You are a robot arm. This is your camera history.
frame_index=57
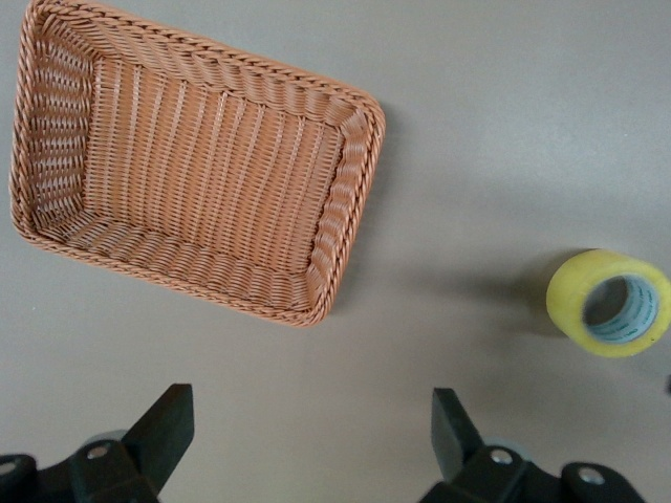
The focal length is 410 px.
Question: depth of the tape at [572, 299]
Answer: I'd estimate 435 millimetres.

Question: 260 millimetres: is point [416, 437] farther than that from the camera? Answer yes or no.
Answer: yes

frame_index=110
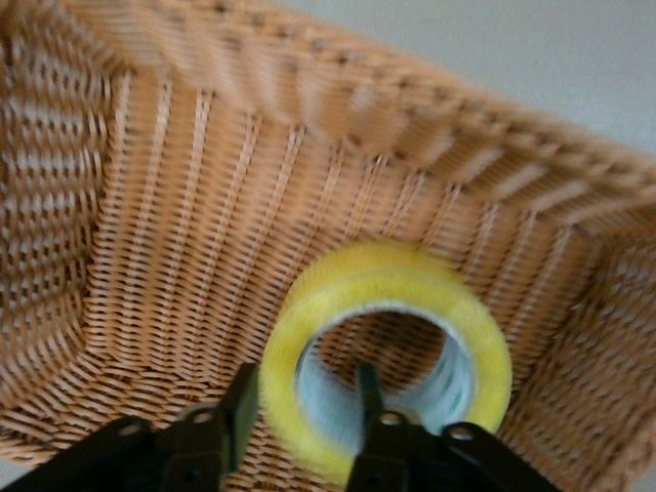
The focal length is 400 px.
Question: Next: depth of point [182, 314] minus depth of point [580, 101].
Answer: 38 millimetres, approximately.

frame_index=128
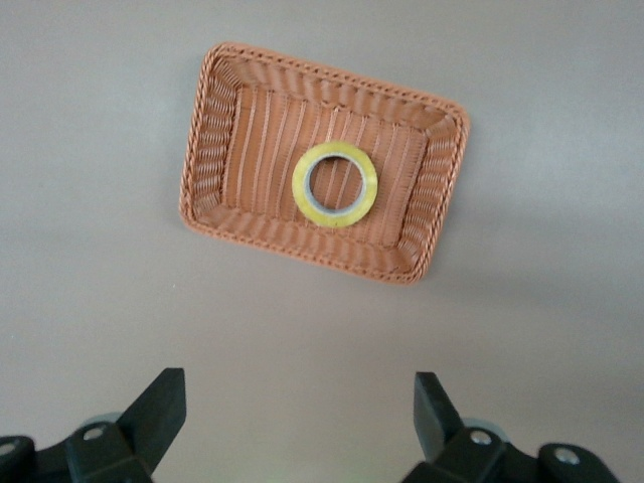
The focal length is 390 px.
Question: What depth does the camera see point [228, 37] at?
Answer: 529 millimetres, roughly.

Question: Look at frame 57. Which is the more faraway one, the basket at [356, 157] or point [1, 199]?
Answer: Point [1, 199], it's more distant.

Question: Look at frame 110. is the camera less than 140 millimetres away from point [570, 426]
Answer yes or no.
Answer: no

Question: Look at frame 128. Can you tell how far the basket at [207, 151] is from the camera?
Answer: 529 millimetres or so.

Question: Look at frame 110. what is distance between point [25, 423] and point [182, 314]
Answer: Estimated: 97 millimetres.

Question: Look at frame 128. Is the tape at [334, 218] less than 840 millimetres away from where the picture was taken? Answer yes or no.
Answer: yes

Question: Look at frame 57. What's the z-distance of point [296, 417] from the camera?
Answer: It's 533 millimetres away.

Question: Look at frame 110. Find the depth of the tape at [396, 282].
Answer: 165 millimetres or so.

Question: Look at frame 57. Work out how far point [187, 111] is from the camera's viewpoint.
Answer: The camera is 436 millimetres from point [187, 111].

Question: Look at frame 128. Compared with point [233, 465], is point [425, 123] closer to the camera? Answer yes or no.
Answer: yes

